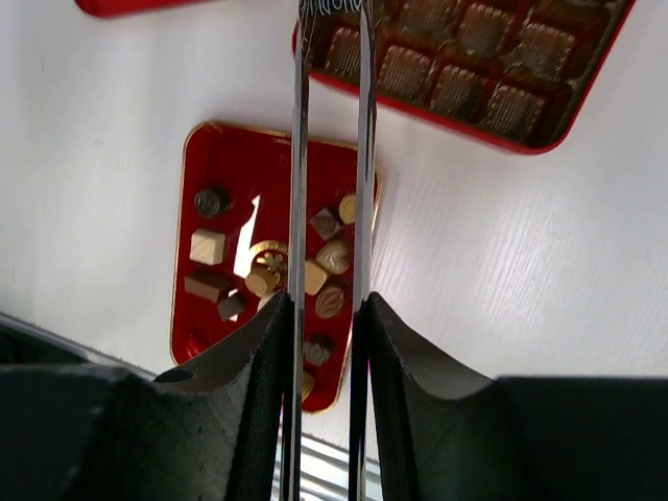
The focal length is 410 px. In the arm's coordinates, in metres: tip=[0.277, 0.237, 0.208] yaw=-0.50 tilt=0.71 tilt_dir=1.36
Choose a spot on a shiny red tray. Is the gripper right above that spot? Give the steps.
Shiny red tray: at (242, 161)
Going straight down, the gripper lands at: (388, 227)
Offset right in the picture ≈ -0.123 m
Offset up in the picture ≈ 0.052 m
Picture right, in the arm's axes = (cos(yaw), sin(yaw)) = (cos(-0.50), sin(-0.50)) = (0.878, -0.479)
Picture up, in the arm's axes = (-sin(yaw), cos(yaw)) = (0.479, 0.878)
Move = offset right × picture right + offset up × picture up = -0.123 × (0.878, -0.479) + 0.052 × (0.479, 0.878) = (-0.083, 0.105) m
Goal = tip + move = (0.277, 0.237) + (-0.083, 0.105) = (0.194, 0.342) m
Distance to move = √((-0.083)² + 0.105²) = 0.134 m
Lined up (within 0.02 m)? 0.134 ≥ 0.02, so no
